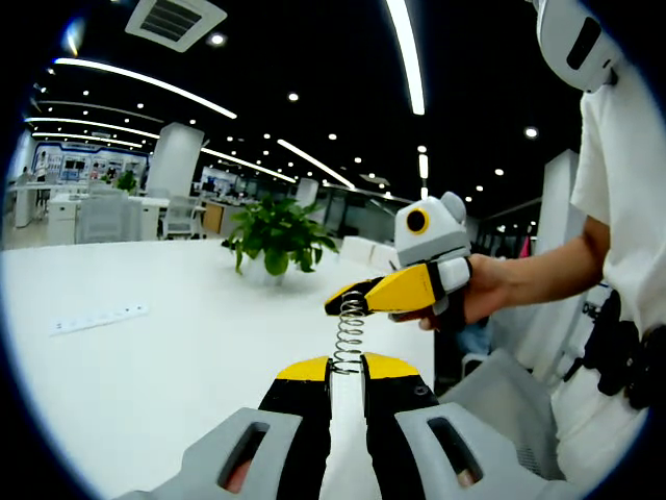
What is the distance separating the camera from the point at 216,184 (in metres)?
5.472

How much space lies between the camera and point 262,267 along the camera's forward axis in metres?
0.681

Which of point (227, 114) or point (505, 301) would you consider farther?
point (227, 114)

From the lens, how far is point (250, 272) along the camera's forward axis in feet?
2.296

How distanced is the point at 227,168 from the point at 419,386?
22.990ft

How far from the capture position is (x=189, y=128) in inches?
154.10

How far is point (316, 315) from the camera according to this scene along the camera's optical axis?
602mm

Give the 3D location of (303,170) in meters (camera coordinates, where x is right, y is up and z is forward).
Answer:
(-1.036, 2.300, 5.701)

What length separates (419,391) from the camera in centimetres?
6.7

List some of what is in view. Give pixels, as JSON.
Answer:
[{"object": "spring", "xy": [351, 331]}]

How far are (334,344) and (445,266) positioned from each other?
0.398 m

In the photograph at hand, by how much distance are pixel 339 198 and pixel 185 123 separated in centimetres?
458.0

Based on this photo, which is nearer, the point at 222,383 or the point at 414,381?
the point at 414,381

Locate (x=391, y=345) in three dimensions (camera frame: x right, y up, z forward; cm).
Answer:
(13.1, -23.6, 52.5)

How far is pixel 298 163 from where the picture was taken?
5612 millimetres

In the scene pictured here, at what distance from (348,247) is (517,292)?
145.7cm

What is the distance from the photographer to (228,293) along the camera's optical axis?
22.49 inches

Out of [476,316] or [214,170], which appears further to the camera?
[214,170]
